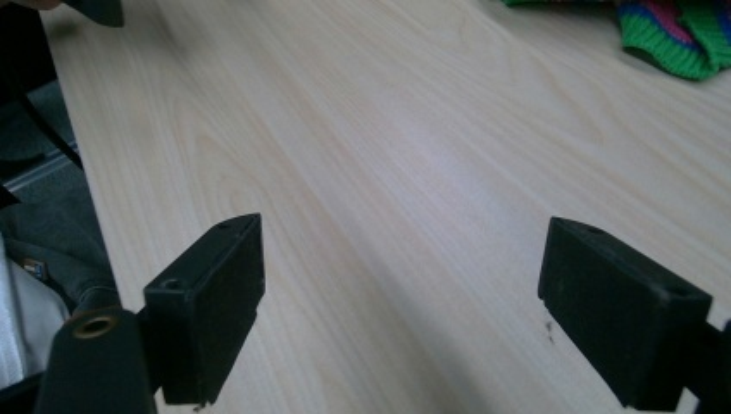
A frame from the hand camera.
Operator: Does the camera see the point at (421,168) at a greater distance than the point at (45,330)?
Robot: No
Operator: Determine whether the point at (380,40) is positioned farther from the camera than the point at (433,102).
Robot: Yes
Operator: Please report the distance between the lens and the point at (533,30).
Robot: Approximately 22.8 cm.
